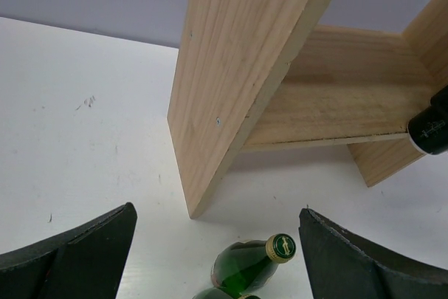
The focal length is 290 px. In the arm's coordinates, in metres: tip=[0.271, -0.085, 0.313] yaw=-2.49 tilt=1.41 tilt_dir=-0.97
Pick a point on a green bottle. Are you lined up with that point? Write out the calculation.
Green bottle: at (244, 267)
Spot straight below the gripper: (158, 294)
Gap right in the picture ≈ 0.083 m
Gap up in the picture ≈ 0.017 m
Picture right, in the arm's axes = (cos(yaw), sin(yaw)) = (cos(-2.49), sin(-2.49)) = (-0.795, -0.606)
Picture up, in the arm's axes = (-sin(yaw), cos(yaw)) = (0.606, -0.795)
Move = gap right × picture right + gap up × picture up = 0.083 × (-0.795, -0.606) + 0.017 × (0.606, -0.795) = (-0.056, -0.064) m
New position = tip + move = (0.271, -0.085) + (-0.056, -0.064) = (0.215, -0.149) m
Distance to move = √((-0.056)² + (-0.064)²) = 0.085 m
Lined up (within 0.02 m)? 0.085 ≥ 0.02, so no
